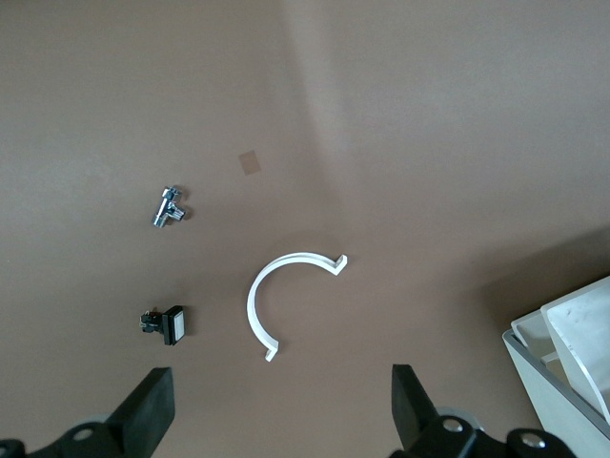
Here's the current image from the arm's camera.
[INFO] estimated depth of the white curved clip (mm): 533
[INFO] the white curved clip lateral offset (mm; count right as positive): 13
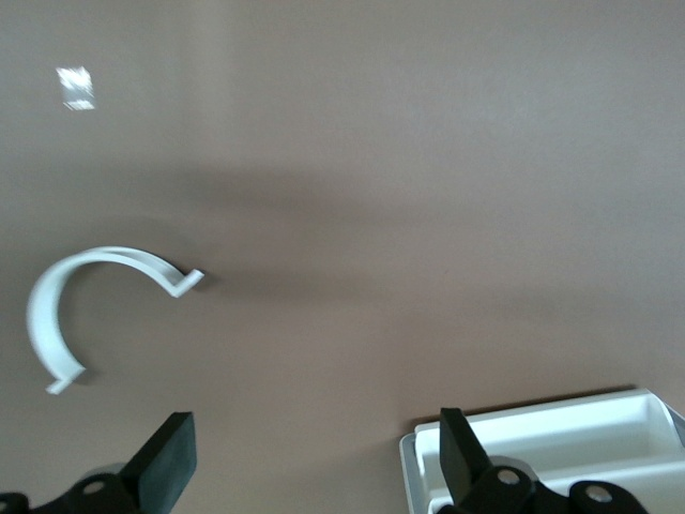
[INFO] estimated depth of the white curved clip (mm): 413
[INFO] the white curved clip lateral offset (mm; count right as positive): -286
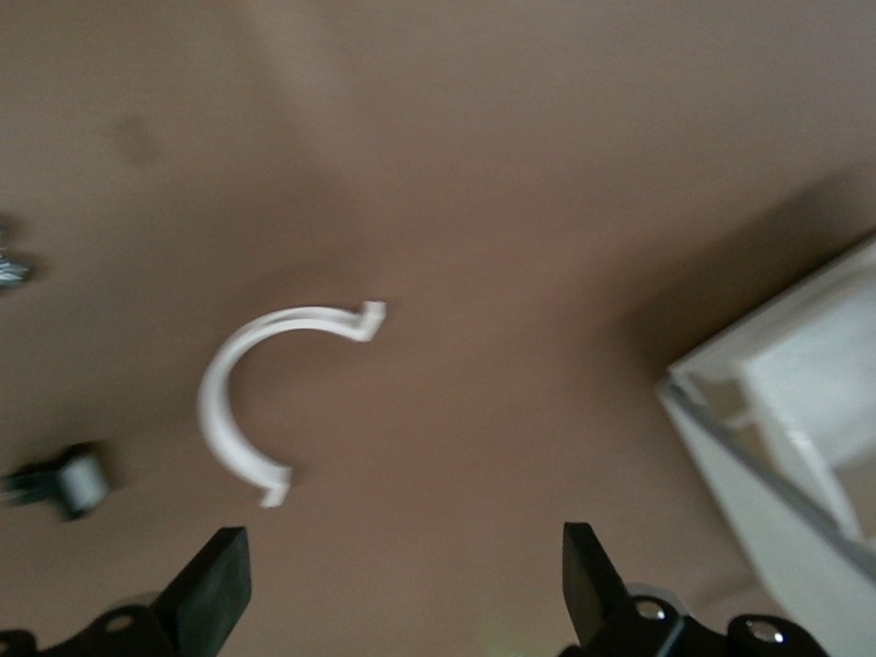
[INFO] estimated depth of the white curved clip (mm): 431
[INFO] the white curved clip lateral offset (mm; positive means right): -164
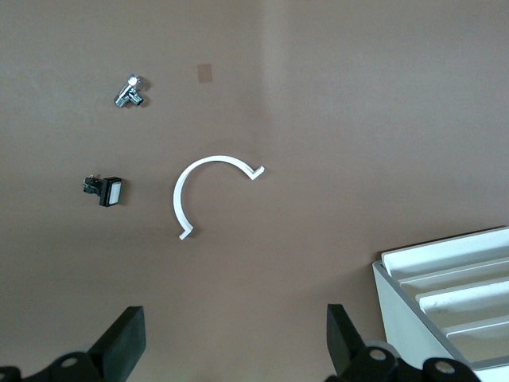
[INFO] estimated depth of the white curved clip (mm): 547
